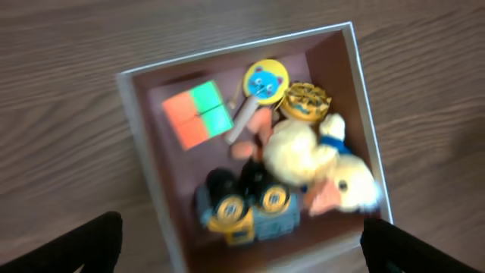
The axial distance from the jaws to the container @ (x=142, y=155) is 90 mm.
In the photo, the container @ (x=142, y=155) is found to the left of the gripper.
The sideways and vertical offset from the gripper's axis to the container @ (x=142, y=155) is 75 mm to the left and 22 mm down.
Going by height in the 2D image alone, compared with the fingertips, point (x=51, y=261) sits lower.
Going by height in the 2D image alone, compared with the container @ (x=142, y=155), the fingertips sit lower.
